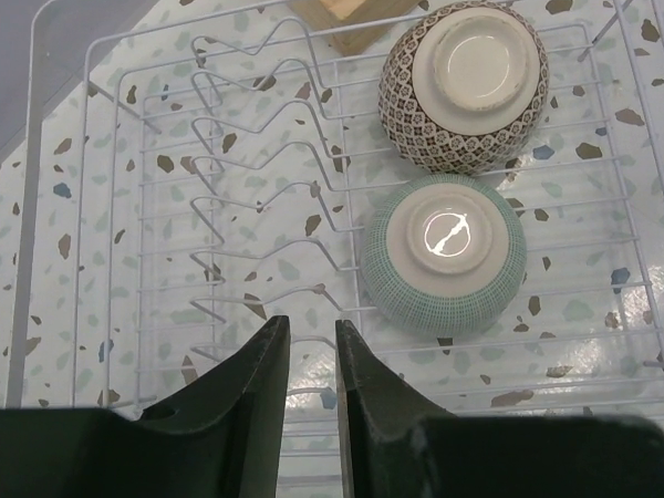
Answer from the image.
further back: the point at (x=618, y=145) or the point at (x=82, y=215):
the point at (x=82, y=215)
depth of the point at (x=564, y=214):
31.5 centimeters
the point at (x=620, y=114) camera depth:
32.4 centimeters
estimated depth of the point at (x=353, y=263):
33.2 centimeters
